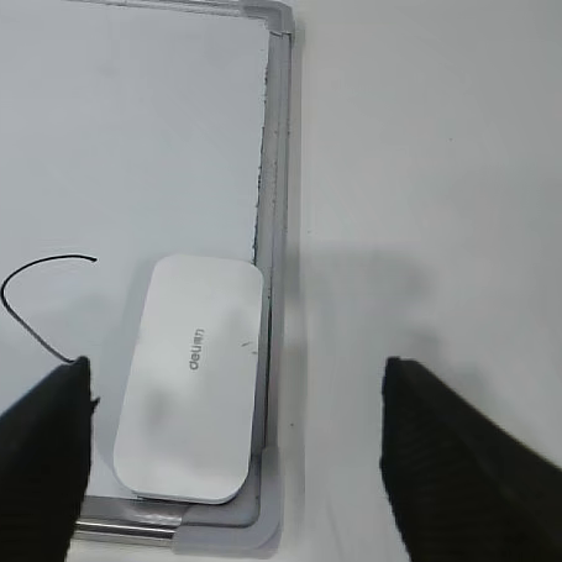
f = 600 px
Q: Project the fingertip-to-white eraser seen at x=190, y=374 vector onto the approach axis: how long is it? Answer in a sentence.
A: The forward distance from the fingertips along the approach axis to the white eraser seen at x=190, y=374 is 5.7 in.
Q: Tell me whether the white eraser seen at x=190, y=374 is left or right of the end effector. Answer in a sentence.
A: For alignment with the white eraser seen at x=190, y=374, the direction of travel is left.
